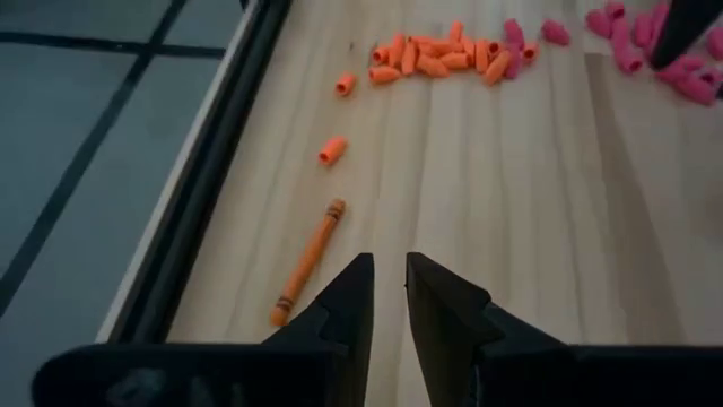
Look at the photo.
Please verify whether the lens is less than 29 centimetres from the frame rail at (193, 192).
yes
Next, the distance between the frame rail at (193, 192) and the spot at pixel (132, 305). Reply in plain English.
Measured point to point, the frame rail at (193, 192) and the spot at pixel (132, 305) are 6.9 centimetres apart.
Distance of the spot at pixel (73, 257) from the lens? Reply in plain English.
The spot at pixel (73, 257) has a depth from the camera of 114.0 centimetres.
